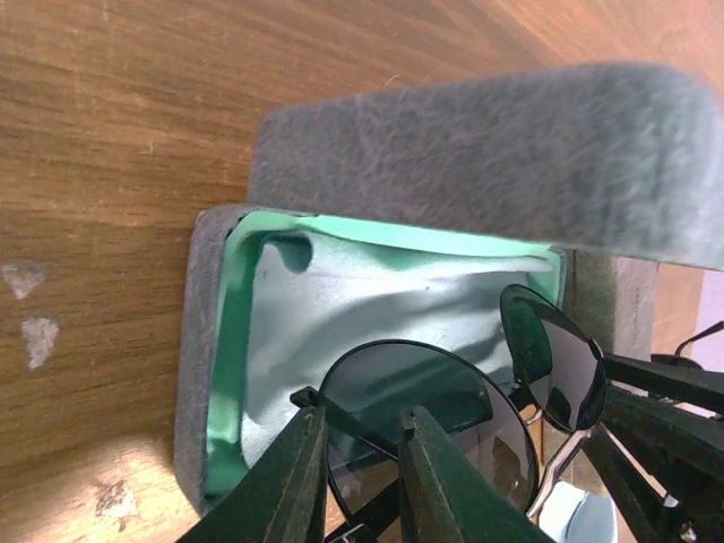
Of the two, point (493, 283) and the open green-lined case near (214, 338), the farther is point (493, 283).
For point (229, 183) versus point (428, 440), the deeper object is point (229, 183).
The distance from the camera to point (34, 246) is 7.5cm.
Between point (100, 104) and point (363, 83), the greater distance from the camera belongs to point (363, 83).
